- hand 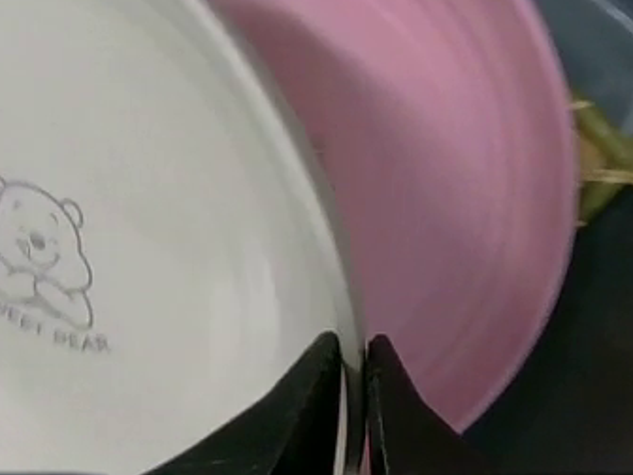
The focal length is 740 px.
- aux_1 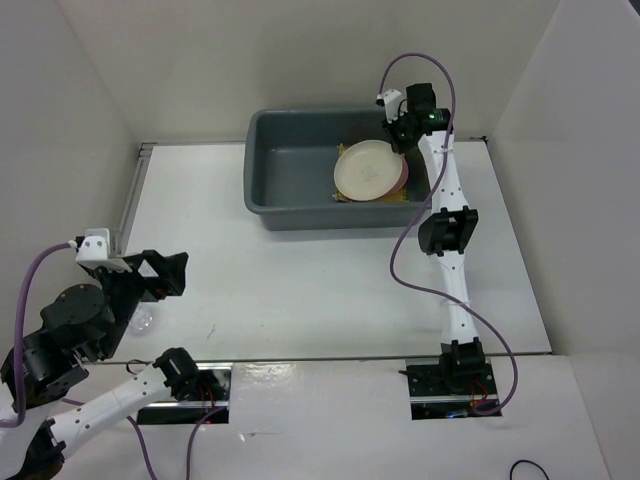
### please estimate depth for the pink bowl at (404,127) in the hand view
Estimated at 235 millimetres.

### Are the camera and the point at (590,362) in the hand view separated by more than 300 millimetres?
No

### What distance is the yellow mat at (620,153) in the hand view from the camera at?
Close to 240 millimetres.

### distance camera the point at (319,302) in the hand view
That's 151 millimetres.

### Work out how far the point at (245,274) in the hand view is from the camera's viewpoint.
It's about 164 millimetres away.

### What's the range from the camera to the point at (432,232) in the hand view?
The point at (432,232) in the hand view sits about 238 millimetres away.

